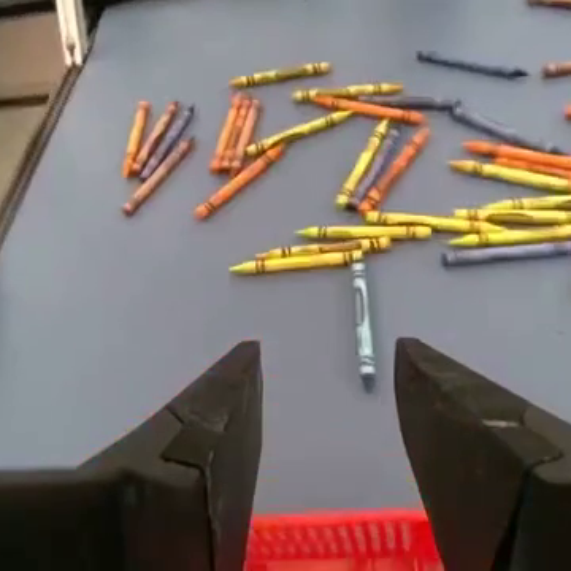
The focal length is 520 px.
Which direction, left or right, aligns the end effector with the crayons at <365, 330>?
[A] left
[B] right
[B] right
I need the approach-axis distance from the fingertips to the crayons at <365, 330>.
[A] 34.9 centimetres
[B] 19.3 centimetres
[B] 19.3 centimetres
